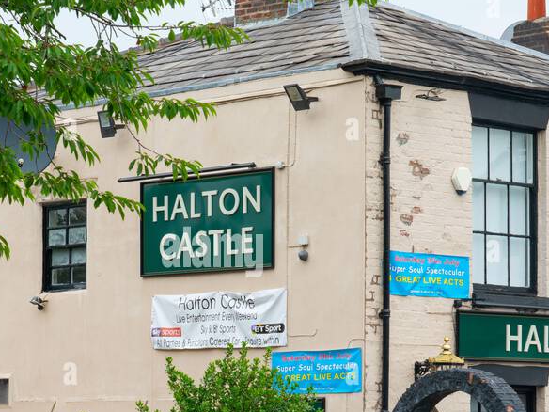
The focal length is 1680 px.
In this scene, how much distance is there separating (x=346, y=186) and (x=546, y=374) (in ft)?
12.4

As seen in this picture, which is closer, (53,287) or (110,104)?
(110,104)

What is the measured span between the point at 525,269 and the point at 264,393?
7869 millimetres

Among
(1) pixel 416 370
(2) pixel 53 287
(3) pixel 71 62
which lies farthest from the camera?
(2) pixel 53 287

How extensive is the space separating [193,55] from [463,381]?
809 cm

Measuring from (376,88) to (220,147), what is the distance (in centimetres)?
259

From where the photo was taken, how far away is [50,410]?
77.6 feet

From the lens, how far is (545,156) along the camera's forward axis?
22.5m

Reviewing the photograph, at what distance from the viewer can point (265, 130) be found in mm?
21923

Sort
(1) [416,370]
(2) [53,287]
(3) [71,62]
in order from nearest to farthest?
(3) [71,62] < (1) [416,370] < (2) [53,287]

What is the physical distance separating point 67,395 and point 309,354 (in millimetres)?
4367

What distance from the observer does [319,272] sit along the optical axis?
20974mm

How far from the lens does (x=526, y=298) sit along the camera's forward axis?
21883 mm

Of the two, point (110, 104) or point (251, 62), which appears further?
point (251, 62)

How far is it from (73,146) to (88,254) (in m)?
7.30

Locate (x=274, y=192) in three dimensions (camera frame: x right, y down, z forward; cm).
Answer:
(1, -17, 2165)

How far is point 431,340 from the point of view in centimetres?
2084

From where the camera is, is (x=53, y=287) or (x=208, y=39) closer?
(x=208, y=39)

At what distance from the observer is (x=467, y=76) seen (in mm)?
21520

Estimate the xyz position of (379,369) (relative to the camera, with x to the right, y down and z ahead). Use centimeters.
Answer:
(127, 197, 2031)

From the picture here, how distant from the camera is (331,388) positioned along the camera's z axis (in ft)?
67.4

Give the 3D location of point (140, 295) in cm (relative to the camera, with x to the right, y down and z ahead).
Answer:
(-183, 122, 2290)

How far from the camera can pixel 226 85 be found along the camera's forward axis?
2248cm
